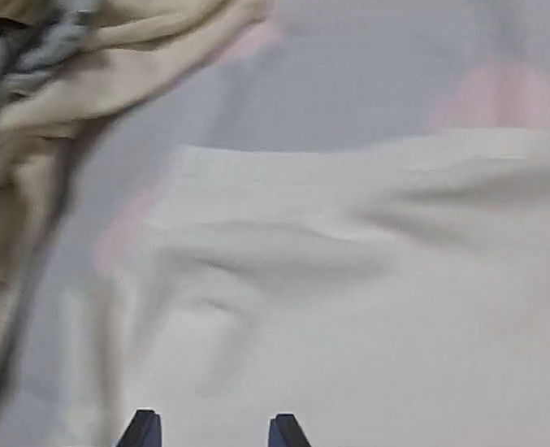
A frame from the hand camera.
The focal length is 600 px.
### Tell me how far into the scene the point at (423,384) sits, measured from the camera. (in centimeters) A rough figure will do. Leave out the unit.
21

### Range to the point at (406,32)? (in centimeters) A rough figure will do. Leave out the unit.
29

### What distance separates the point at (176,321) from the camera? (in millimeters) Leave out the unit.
255

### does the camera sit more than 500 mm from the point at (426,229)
no

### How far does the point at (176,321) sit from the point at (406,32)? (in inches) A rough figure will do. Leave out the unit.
7

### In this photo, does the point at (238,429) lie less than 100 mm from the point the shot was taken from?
no

